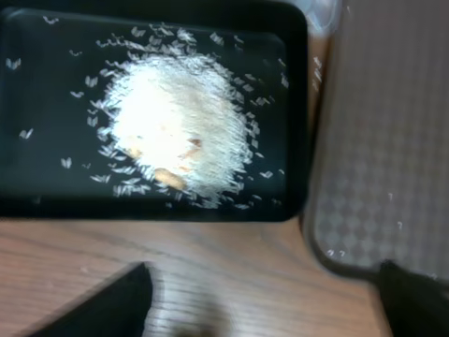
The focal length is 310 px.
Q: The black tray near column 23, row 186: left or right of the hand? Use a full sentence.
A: From the hand's current position, the black tray near column 23, row 186 is to the left.
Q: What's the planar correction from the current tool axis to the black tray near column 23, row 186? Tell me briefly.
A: You'd move 19.4 cm to the left and 4.8 cm down.
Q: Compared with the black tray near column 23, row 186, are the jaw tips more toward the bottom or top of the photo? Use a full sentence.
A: The jaw tips are nearer the bottom of the photo than the black tray near column 23, row 186.
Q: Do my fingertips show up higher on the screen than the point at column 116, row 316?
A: Yes.
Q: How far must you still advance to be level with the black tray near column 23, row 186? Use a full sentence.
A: The forward offset of the black tray near column 23, row 186 from the gripper's fingertips along the approach axis is 14.2 cm.
